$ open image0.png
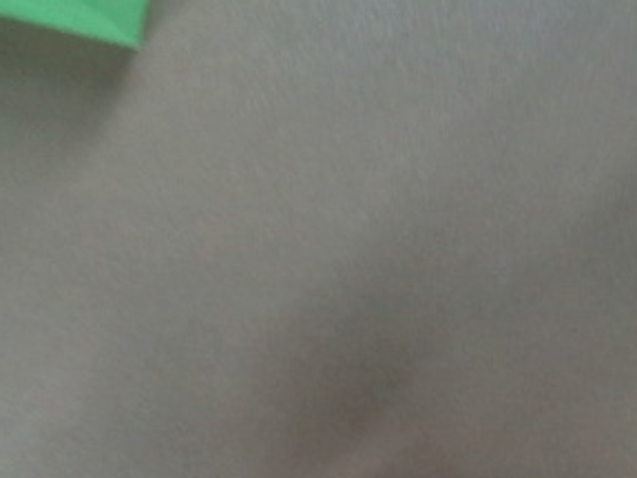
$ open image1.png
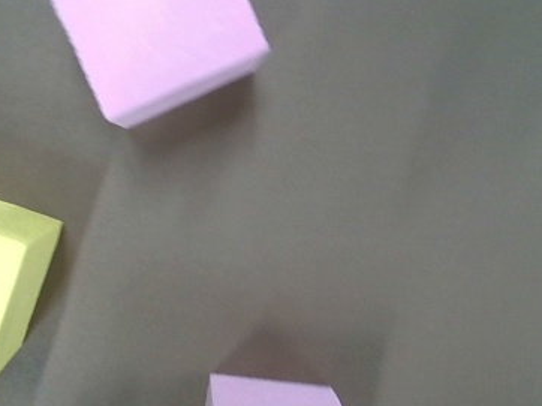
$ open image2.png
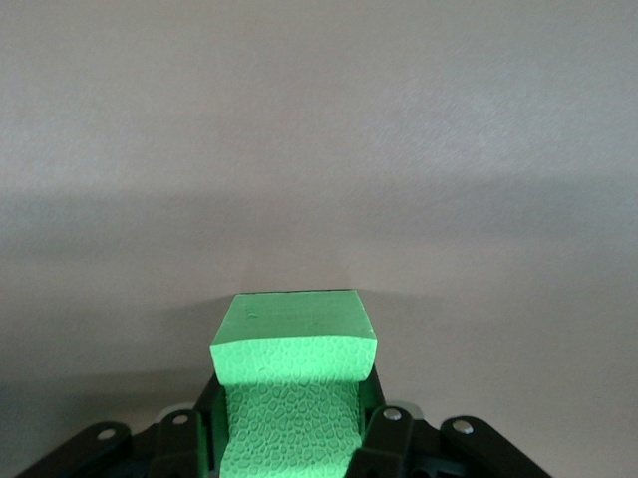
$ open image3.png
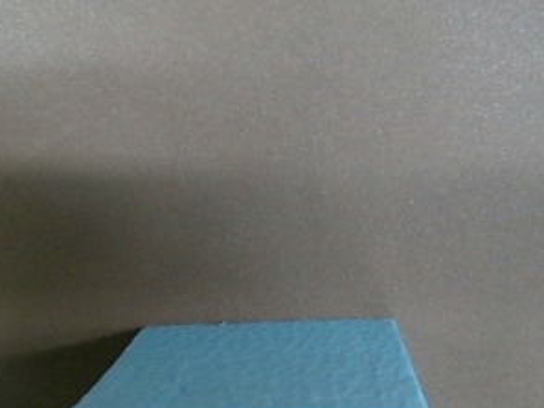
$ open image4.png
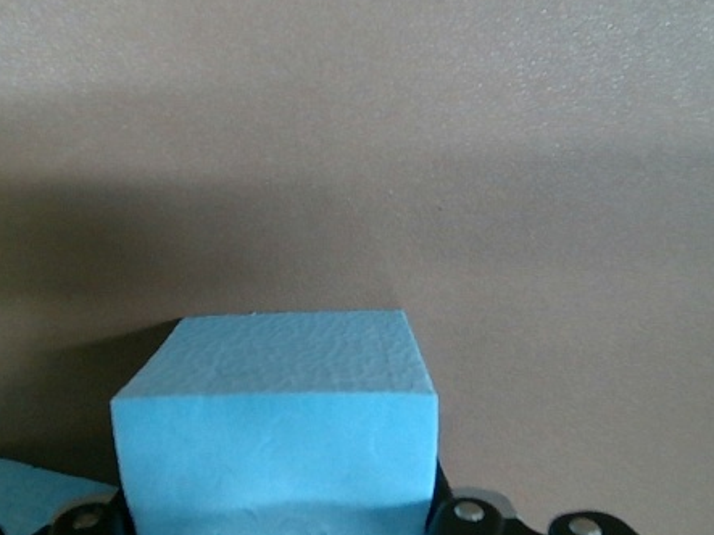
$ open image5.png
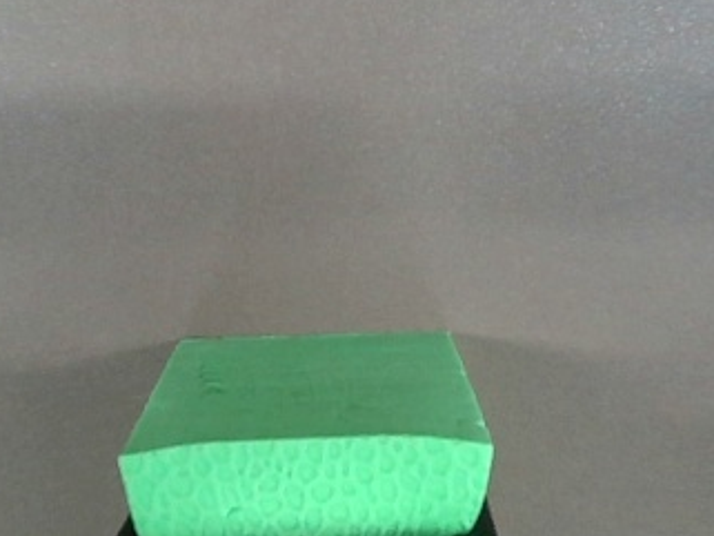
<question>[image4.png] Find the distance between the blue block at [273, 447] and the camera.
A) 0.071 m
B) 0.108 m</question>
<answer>B) 0.108 m</answer>
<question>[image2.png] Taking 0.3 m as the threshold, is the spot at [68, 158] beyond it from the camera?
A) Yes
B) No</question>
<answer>B) No</answer>
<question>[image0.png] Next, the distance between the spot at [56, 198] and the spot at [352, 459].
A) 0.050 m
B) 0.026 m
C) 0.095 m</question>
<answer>C) 0.095 m</answer>
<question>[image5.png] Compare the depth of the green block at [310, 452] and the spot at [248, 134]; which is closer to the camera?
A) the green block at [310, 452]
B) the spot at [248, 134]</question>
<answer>A) the green block at [310, 452]</answer>
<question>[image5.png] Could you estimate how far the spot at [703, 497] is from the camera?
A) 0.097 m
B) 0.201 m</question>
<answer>B) 0.201 m</answer>
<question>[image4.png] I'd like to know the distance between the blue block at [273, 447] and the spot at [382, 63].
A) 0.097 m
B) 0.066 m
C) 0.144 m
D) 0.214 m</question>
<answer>A) 0.097 m</answer>
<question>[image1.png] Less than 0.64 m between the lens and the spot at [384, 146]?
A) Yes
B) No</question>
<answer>A) Yes</answer>
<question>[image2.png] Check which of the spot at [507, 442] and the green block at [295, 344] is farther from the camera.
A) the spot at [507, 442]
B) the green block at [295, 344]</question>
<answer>B) the green block at [295, 344]</answer>
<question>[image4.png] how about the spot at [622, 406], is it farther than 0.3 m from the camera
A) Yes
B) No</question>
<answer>B) No</answer>
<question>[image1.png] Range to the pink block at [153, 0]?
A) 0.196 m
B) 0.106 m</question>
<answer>A) 0.196 m</answer>
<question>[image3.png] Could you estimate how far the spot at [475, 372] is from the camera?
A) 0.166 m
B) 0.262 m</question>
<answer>A) 0.166 m</answer>
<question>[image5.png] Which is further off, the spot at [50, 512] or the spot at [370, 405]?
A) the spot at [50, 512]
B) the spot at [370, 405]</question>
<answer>A) the spot at [50, 512]</answer>
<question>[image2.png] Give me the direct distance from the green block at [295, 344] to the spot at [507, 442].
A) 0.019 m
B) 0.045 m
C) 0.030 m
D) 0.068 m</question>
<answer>D) 0.068 m</answer>
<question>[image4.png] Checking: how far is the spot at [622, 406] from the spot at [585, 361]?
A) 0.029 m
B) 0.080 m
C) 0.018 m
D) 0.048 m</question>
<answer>C) 0.018 m</answer>
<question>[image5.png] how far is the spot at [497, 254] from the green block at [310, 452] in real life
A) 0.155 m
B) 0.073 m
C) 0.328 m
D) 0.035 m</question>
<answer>B) 0.073 m</answer>
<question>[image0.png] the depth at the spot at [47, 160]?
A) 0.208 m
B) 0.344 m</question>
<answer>A) 0.208 m</answer>
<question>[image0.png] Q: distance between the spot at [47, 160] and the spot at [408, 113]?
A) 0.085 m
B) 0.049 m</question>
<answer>A) 0.085 m</answer>
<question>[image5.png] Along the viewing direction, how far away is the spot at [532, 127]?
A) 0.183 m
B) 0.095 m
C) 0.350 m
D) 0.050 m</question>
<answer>A) 0.183 m</answer>
